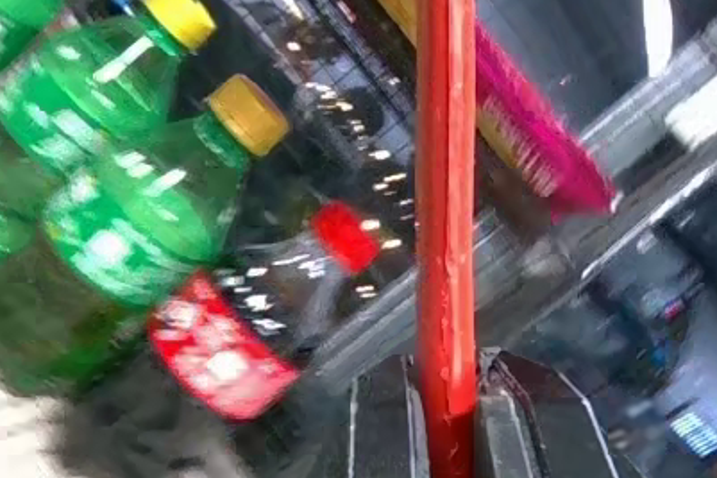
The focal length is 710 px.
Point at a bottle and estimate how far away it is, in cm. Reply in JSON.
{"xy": [138, 217], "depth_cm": 25.4}
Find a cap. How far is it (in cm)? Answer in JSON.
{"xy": [249, 115], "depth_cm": 26.6}
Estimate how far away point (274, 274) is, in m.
0.271
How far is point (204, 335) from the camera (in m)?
0.261
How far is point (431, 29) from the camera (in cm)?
8.0
